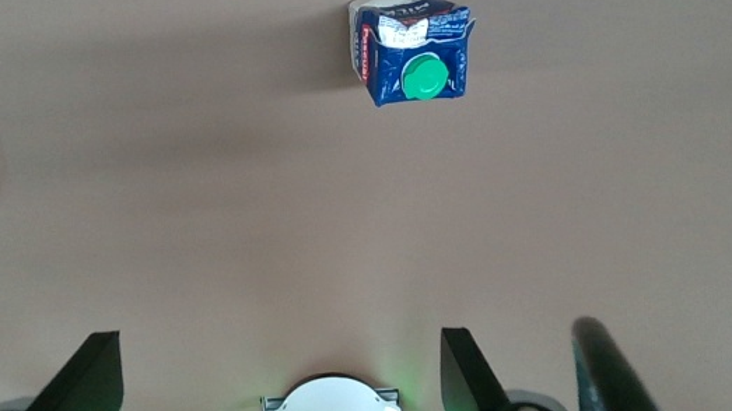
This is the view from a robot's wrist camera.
How should I move — left/right, up/down — so the gripper aims at the milk located at [414, 55]? Answer in a sentence. Getting the TCP in line with the milk located at [414, 55] takes 8.1 cm right and 9.4 cm up.
What distance is the milk located at [414, 55] from the camera at? Answer in a sentence. The image puts the milk located at [414, 55] at a depth of 37.8 cm.
